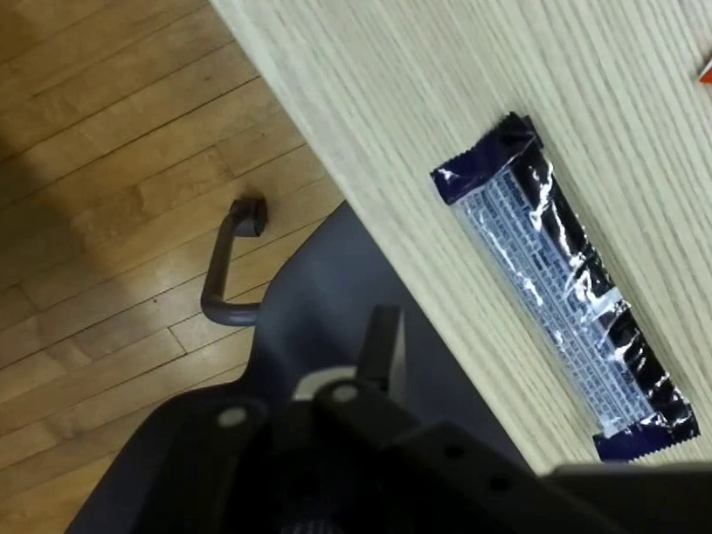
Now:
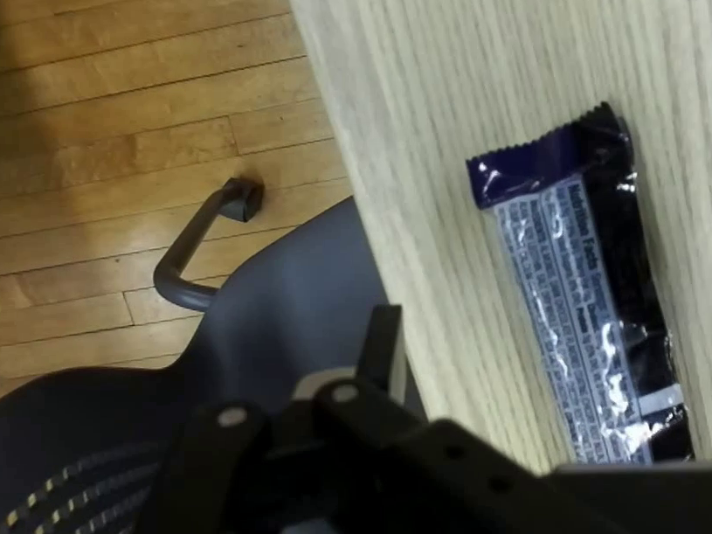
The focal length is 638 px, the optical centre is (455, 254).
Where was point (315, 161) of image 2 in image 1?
[303, 164]
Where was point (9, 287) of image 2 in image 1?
[67, 350]
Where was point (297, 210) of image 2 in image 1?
[301, 213]
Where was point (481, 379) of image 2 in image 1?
[484, 320]
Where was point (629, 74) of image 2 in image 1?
[525, 86]
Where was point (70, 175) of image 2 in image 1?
[90, 237]
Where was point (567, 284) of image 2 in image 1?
[520, 241]
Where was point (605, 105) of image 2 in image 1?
[513, 113]
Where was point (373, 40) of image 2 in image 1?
[343, 110]
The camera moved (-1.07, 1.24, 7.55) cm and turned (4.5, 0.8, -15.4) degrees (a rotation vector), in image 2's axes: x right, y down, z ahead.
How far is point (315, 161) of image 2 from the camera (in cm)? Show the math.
Match in image 1: (303, 164)
Lens distortion: small
Without the rotation = (303, 164) rotated by (-4.5, -0.8, 15.4) degrees = (318, 176)
Parallax in y = 176 - 161 = 15 px
Pixels from centre = 176 - 254 = -78 px
Depth = (focal length * move down - pixels from centre * move ahead) / parallax = (638 * 1.24 - (-78) * 7.55) / 15 = (791.12 - (-588.9)) / 15 = 1380.02 / 15 = 92.0 cm
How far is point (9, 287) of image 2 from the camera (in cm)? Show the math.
Match in image 1: (67, 350)
Lens distortion: small
Without the rotation = (67, 350) rotated by (-4.5, -0.8, 15.4) degrees = (33, 292)
Parallax in x = 33 - 9 = 24 px
Pixels from centre = 33 - 455 = -422 px
Depth = (focal length * move right - pixels from centre * move ahead) / parallax = (638 * (-1.07) - (-422) * 7.55) / 24 = (-682.66 - (-3186.1)) / 24 = 2503.44 / 24 = 104.3 cm
